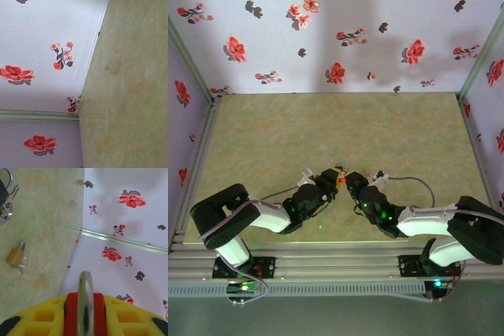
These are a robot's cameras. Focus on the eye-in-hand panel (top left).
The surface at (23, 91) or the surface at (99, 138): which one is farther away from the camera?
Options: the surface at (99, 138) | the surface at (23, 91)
the surface at (23, 91)
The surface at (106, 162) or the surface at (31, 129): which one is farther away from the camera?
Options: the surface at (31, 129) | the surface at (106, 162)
the surface at (31, 129)
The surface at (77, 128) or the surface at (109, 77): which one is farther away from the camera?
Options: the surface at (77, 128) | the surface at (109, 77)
the surface at (77, 128)
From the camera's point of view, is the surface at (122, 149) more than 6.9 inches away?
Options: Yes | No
Yes
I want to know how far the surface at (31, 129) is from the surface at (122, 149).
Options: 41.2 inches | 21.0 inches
21.0 inches
